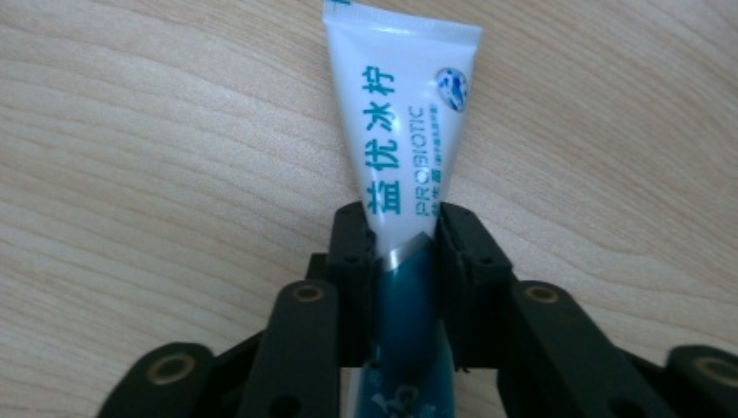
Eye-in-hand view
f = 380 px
1. More than 10 in between the camera and the surface at x=207, y=122? Write 1 for yes and 0 for no.
0
2. Looking at this photo, would you say the surface at x=119, y=122 is nearer to the camera than the white-and-teal toothpaste tube near x=401, y=131? Write 1 for yes and 0 for no.
0
3. Give me the range from the camera to the surface at x=98, y=246.
The distance from the camera to the surface at x=98, y=246 is 4.5 in.
4. camera to the surface at x=531, y=25 distance pls
The surface at x=531, y=25 lies at roughly 4.9 in from the camera.
5. Is the surface at x=429, y=75 more remote from the camera than the surface at x=68, y=314? Write 1 for yes and 0 for no.
0
6. What depth would a depth sensor at the camera report for the surface at x=129, y=270?
Measured from the camera, the surface at x=129, y=270 is 4.5 in away.
7. Find the distance between the surface at x=119, y=122 and the white-and-teal toothpaste tube near x=401, y=131.
As the crow flies, the surface at x=119, y=122 to the white-and-teal toothpaste tube near x=401, y=131 is 3.6 in.
